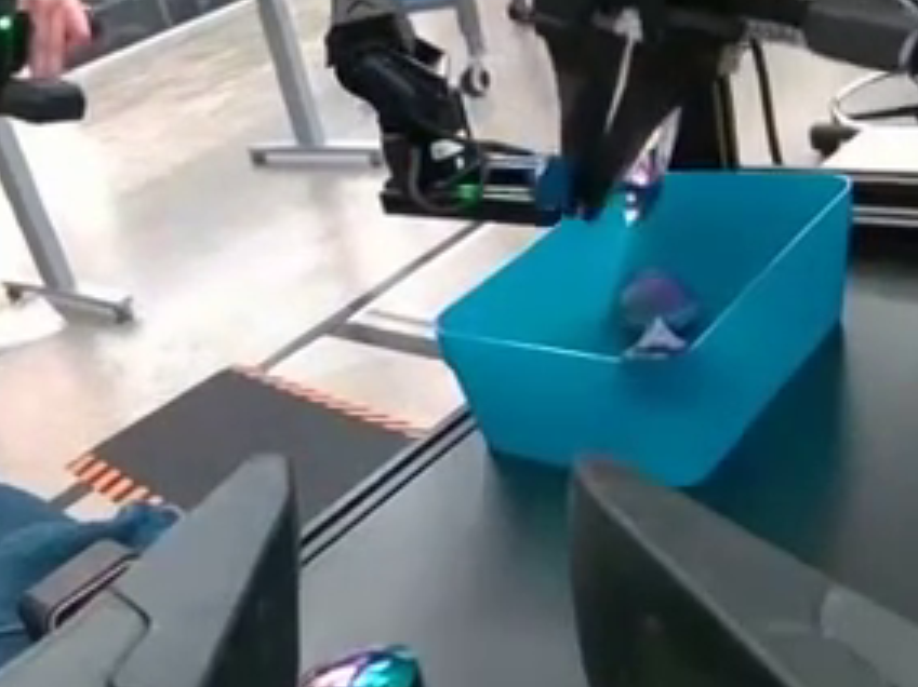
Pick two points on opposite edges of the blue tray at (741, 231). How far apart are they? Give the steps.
True span ≈ 19.4 cm
Edges: (480, 423), (844, 252)
Span in the image = √((844 - 480)² + (423 - 252)²) = 402 px
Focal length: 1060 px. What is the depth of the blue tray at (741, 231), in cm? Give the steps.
Depth = focal length · true span / span in the image = 1060 · 19.4 / 402 = 51.2 cm
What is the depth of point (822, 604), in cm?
7.2
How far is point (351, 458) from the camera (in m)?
2.209
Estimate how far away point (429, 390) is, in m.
2.424
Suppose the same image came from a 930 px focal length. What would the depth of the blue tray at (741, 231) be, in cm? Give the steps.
Depth = focal length · true span / span in the image = 930 · 19.4 / 402 = 44.9 cm
